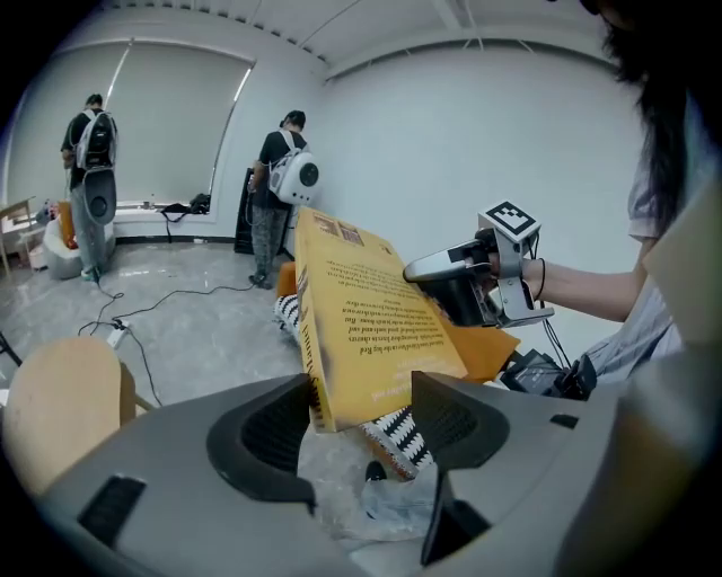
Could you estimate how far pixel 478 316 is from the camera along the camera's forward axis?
0.199m

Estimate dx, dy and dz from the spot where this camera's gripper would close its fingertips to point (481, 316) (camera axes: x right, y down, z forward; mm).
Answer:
(150, -20, 87)

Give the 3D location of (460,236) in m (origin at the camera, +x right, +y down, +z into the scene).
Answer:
(0.549, -0.306, 0.841)

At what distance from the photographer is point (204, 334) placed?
819 mm

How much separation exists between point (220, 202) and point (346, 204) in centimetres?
171.3

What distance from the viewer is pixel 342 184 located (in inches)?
56.14

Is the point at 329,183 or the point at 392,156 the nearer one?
the point at 392,156

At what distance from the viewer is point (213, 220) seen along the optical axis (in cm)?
168.6

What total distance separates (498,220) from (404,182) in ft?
3.607

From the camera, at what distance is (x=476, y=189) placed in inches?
29.29

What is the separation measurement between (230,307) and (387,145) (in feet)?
5.650

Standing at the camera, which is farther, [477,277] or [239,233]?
[239,233]

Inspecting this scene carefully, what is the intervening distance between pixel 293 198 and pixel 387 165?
737 mm

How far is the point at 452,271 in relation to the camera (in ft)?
0.603

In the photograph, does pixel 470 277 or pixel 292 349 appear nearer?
pixel 470 277

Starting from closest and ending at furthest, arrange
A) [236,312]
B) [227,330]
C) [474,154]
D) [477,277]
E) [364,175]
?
[477,277] → [474,154] → [227,330] → [236,312] → [364,175]

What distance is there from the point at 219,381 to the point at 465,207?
1.593 m

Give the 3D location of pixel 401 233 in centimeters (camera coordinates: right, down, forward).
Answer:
(26.4, -38.7, 109.5)

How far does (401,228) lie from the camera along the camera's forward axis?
1.092 metres

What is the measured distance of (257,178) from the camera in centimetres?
105.9

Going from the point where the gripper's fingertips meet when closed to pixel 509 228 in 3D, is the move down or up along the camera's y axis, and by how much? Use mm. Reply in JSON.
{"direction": "up", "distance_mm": 127}

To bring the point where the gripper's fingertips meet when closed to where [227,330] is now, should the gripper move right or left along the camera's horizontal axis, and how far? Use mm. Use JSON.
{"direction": "left", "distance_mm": 877}

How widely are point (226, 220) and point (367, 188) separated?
191.4cm

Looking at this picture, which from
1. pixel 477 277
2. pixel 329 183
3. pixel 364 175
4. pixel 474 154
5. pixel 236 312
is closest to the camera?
pixel 477 277

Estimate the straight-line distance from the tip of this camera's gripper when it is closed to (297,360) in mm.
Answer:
1005

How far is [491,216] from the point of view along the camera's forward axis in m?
0.168

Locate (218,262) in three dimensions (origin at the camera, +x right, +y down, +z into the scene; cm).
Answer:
(-155.6, -31.8, 151.3)
